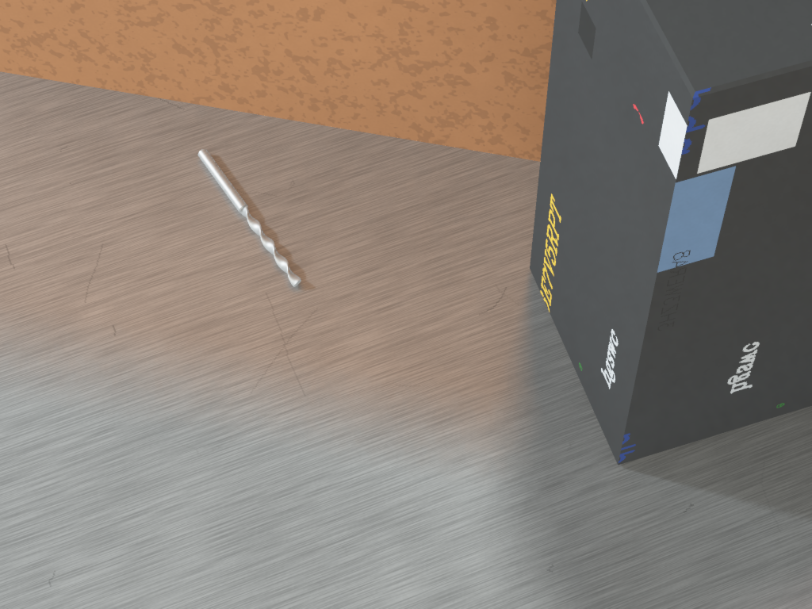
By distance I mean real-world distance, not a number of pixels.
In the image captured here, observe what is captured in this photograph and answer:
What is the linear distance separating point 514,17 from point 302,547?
0.149m

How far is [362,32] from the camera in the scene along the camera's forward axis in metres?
0.511

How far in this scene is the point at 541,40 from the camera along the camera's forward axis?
0.499 metres

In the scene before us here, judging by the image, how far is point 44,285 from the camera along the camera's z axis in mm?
520

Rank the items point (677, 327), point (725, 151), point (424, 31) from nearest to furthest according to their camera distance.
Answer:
point (725, 151), point (677, 327), point (424, 31)

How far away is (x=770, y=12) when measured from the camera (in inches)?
14.62

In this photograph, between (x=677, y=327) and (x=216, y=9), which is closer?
(x=677, y=327)

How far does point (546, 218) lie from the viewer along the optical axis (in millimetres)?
489

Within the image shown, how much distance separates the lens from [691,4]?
0.372m

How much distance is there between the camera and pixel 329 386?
1.647 feet

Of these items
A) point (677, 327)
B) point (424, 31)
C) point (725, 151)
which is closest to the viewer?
point (725, 151)

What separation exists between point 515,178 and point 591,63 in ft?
0.409

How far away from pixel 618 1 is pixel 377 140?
16.9 centimetres

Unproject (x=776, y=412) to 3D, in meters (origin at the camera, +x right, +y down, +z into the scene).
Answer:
(0.098, 0.029, 0.494)

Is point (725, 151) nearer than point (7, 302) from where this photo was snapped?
Yes

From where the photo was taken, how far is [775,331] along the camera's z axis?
0.454m

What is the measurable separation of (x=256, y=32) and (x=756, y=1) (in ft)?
0.608

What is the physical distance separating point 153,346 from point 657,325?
14.8cm

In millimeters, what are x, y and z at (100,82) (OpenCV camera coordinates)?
(-91, -66, 555)

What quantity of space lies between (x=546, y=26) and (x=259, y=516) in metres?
0.149

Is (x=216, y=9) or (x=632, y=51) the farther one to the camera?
(x=216, y=9)

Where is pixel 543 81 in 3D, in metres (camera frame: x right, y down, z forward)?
(0.038, -0.061, 0.512)

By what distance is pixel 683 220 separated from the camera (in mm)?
397
